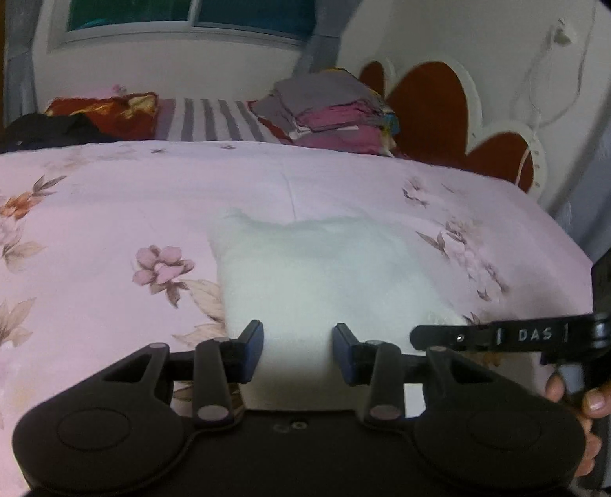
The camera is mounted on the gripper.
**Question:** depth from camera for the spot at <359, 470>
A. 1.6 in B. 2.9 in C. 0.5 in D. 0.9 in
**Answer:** A

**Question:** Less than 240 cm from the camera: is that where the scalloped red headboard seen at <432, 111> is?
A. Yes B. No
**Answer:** A

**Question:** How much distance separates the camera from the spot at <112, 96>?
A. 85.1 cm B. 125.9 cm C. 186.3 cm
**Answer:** B

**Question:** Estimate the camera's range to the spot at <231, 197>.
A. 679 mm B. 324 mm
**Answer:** B

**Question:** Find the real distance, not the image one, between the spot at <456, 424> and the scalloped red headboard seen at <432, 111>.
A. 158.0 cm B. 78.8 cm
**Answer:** A

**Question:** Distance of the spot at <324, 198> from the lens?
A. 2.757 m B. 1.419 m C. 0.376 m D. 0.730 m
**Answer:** C

